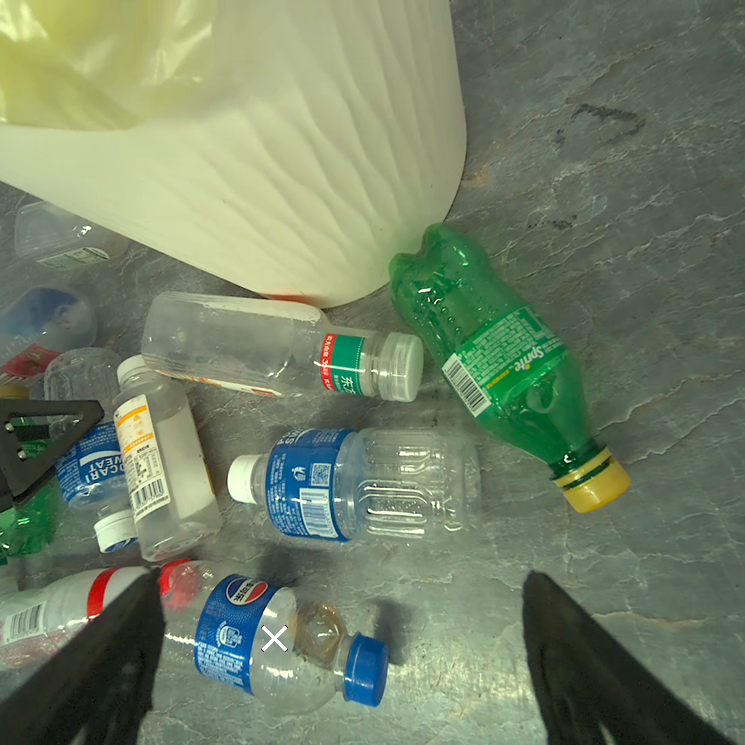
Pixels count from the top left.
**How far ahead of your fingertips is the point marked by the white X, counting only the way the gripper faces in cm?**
9.1cm

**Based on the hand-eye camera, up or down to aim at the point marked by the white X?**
Down

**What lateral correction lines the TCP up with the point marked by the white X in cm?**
Left: 3.8cm

